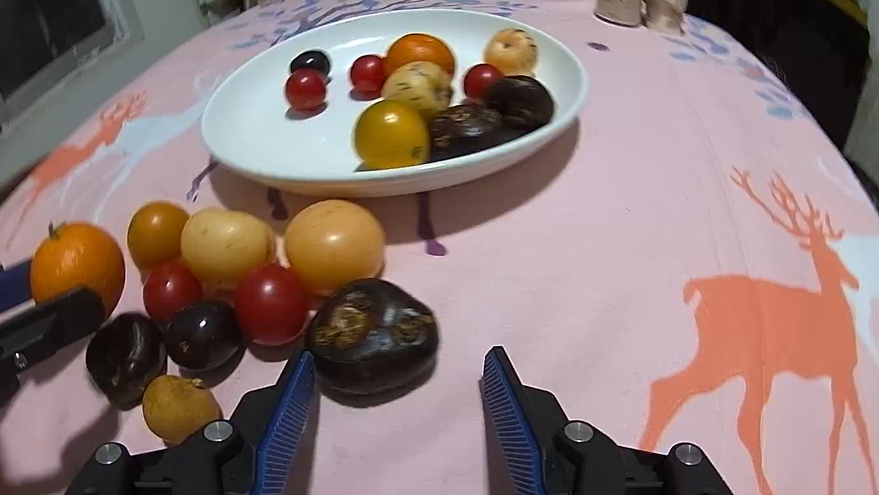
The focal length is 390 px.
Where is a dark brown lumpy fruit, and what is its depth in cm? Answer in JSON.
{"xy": [371, 338], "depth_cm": 12.3}
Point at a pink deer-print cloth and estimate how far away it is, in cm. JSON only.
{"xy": [690, 269], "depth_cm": 14.8}
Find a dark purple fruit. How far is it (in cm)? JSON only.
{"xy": [524, 102], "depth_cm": 18.5}
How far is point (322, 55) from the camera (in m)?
0.271
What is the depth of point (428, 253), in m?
0.174
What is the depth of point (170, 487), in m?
0.060
